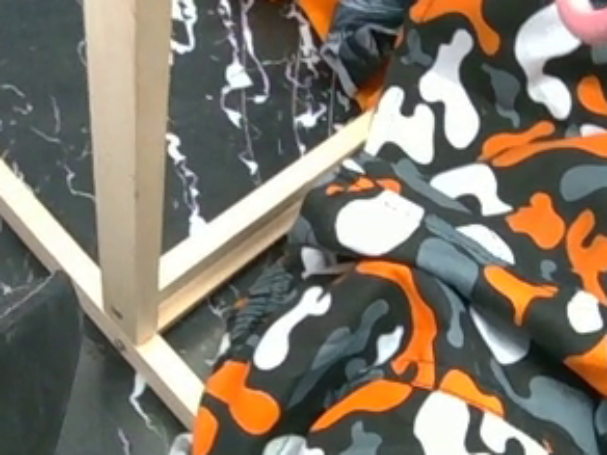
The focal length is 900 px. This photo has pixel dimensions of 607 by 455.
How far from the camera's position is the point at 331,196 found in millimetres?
342

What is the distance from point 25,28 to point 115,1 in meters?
0.309

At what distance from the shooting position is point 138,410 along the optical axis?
40.6 centimetres

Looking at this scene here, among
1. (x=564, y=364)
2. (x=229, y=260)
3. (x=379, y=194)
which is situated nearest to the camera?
(x=564, y=364)

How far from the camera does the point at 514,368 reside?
0.995 feet

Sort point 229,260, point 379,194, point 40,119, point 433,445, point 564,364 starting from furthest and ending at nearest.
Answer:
point 40,119 → point 229,260 → point 379,194 → point 564,364 → point 433,445

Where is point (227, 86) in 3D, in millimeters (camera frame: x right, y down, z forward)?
(-42, -80, 509)

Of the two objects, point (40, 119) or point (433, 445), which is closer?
point (433, 445)

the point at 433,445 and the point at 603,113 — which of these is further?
the point at 603,113

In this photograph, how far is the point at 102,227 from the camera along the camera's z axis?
33.3 cm

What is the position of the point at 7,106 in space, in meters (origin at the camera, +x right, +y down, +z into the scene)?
(-0.156, -0.064, 0.481)

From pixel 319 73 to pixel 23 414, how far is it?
0.414 m

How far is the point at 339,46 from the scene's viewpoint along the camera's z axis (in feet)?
1.601

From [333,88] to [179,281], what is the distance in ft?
0.578

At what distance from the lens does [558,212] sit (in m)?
0.372

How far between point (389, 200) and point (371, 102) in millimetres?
162

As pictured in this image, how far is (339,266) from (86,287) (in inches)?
5.14

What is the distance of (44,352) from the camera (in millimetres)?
138

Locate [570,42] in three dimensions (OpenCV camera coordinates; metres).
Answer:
(0.129, -0.089, 0.424)

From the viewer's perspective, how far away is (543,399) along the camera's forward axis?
0.301m

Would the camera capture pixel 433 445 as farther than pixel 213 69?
No

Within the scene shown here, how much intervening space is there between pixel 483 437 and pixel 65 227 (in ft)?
0.810

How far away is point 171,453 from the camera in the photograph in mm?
393
